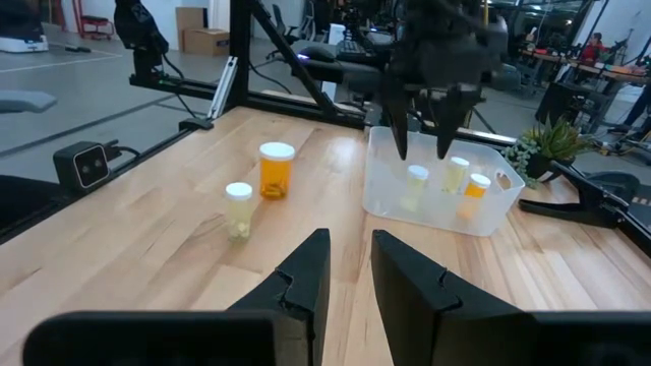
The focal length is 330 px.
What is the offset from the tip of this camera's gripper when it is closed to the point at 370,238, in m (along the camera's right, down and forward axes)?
(0.045, 0.046, 0.289)

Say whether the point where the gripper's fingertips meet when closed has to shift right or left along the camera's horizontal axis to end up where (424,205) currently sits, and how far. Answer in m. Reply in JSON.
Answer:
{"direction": "right", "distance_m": 0.117}

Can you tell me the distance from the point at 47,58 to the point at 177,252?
4758 mm

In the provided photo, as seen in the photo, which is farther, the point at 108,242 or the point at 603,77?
the point at 603,77

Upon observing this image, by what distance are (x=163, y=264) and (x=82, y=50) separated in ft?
17.146

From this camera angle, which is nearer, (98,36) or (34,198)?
(34,198)

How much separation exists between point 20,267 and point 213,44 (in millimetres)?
4977

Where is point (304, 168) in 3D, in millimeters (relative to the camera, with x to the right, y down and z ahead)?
(-32, -27, 537)

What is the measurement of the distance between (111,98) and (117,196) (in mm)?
3115

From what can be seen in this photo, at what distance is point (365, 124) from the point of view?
72.7cm

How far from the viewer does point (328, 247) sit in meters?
0.094

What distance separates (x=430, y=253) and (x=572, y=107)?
4.065 metres

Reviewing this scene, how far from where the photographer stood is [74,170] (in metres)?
0.372

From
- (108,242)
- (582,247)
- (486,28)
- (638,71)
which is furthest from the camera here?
(638,71)

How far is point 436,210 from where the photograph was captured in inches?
16.58

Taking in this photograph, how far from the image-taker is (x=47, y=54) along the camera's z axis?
382.6 cm

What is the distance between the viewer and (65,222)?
0.342 m

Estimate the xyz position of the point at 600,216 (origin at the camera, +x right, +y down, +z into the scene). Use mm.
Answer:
(419, 47, 494)

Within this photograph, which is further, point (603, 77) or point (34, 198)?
point (603, 77)

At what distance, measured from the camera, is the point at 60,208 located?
36.1 cm

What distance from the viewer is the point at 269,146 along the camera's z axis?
1.388 feet

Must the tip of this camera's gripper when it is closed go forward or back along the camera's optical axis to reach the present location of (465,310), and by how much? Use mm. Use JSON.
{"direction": "back", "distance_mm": 52}

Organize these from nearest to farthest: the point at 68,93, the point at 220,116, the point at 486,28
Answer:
1. the point at 486,28
2. the point at 220,116
3. the point at 68,93

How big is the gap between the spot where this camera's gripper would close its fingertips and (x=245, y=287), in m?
0.226

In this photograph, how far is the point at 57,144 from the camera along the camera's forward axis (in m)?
2.065

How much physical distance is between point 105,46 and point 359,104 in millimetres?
5210

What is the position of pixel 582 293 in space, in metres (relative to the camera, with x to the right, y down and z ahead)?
(0.289, 0.122, 0.365)
